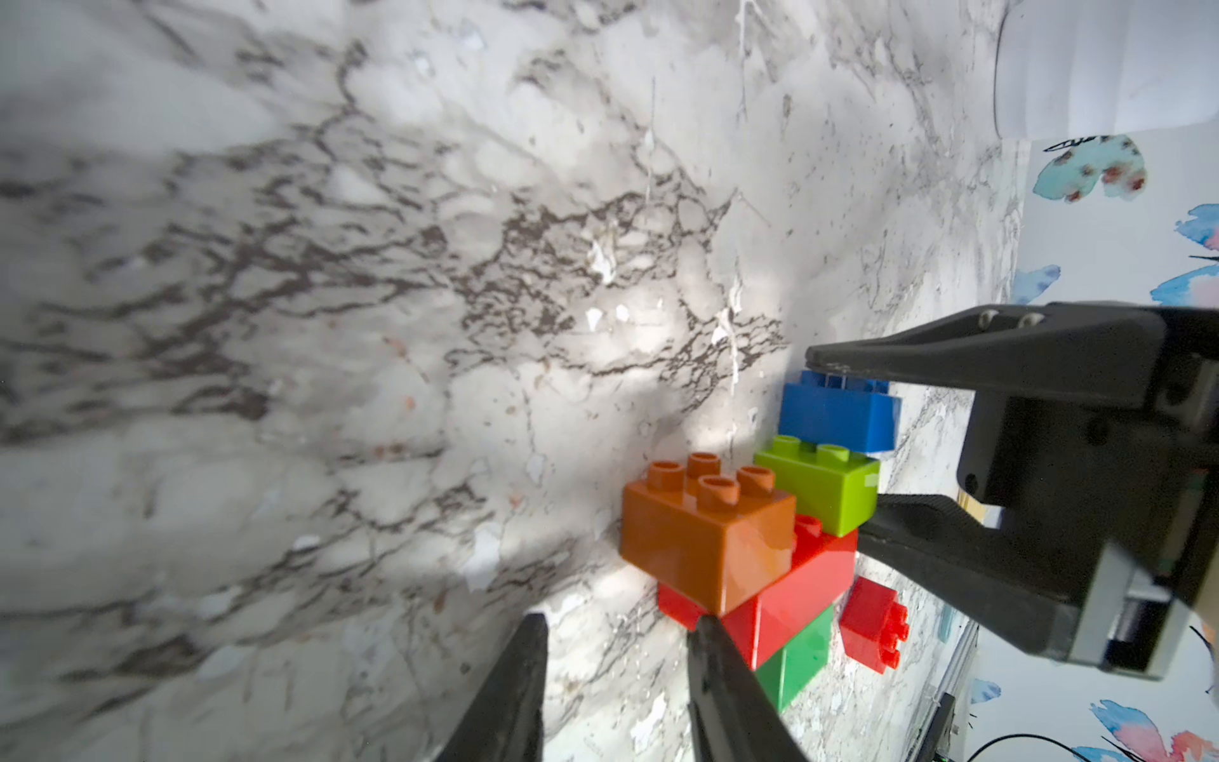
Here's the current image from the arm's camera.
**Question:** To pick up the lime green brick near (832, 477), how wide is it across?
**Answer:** 0.9 in

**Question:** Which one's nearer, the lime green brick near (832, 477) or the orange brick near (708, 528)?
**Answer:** the orange brick

